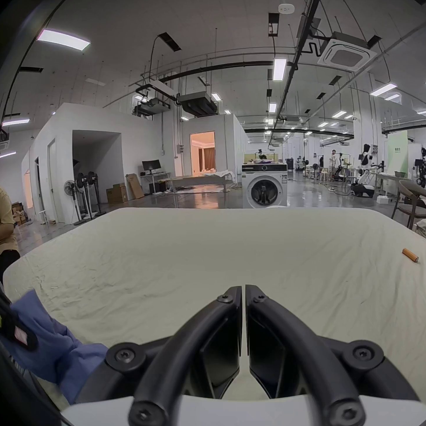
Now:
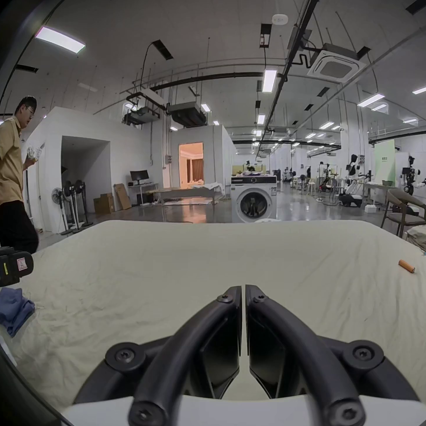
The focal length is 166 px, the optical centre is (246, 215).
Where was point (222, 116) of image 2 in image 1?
[233, 105]
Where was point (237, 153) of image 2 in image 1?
[250, 141]
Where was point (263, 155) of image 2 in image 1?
[276, 144]
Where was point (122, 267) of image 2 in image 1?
[133, 249]
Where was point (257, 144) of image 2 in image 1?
[269, 132]
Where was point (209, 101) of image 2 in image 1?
[220, 90]
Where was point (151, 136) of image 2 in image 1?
[162, 126]
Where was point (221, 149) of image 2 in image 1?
[233, 138]
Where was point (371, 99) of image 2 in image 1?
[383, 88]
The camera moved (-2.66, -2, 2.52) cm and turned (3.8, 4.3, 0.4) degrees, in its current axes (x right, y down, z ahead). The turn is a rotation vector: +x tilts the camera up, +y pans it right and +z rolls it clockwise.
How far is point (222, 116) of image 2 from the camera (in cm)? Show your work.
Match in image 1: (233, 105)
Lens distortion: too large to triangulate
Depth by eye ≈ 822.7 cm
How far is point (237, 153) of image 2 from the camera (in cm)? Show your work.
Match in image 1: (250, 141)
Lens distortion: too large to triangulate
Depth by eye ≈ 786.1 cm
